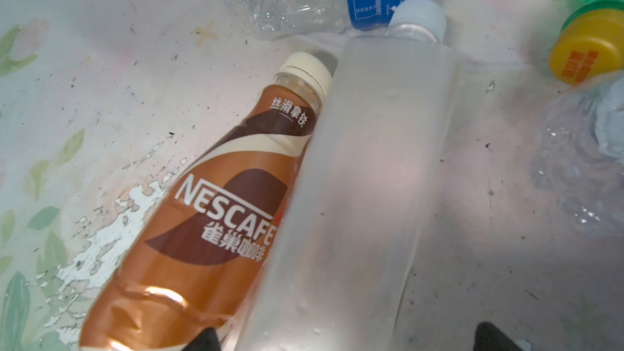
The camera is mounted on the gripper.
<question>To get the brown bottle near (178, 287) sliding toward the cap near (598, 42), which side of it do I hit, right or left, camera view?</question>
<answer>left</answer>
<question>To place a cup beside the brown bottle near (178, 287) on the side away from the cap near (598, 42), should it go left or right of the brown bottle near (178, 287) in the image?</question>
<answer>left</answer>
